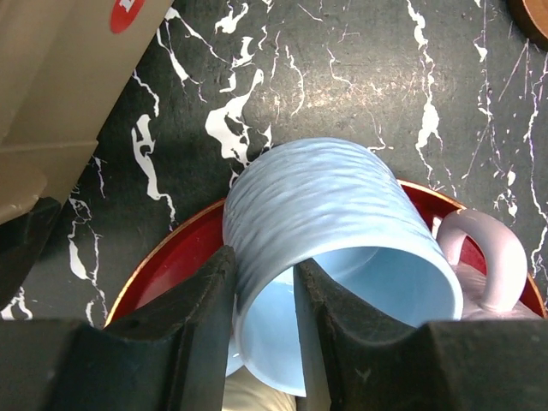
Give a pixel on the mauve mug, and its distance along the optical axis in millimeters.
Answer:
[504, 267], 169 millimeters

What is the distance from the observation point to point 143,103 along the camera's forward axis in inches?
8.71

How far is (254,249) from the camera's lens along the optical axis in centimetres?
14.1

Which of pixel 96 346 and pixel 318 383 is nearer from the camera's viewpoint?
pixel 96 346

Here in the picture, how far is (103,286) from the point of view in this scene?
24.2 cm

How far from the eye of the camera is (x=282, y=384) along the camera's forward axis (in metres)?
0.16

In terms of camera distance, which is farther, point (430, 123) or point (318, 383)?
point (430, 123)

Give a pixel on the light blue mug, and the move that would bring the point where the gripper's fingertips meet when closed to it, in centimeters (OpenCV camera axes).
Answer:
[324, 205], offset (2.4, -1.9, -0.6)

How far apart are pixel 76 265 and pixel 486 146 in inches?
10.93

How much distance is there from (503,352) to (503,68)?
25.4 cm

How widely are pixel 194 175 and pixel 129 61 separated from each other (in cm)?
7.4

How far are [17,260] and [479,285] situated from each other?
20.7cm

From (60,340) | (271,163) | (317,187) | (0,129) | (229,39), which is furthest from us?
(229,39)

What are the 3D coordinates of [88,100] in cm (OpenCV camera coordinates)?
(-8.6, -4.9, 17.0)

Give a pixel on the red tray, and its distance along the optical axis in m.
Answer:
[169,265], 0.239 m

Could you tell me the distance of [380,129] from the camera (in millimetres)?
234

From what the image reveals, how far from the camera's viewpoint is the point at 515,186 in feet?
0.81

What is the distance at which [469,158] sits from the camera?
0.24 metres

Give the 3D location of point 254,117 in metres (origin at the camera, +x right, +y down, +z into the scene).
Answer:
(-0.012, -0.054, 0.227)

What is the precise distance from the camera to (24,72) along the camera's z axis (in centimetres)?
6.8
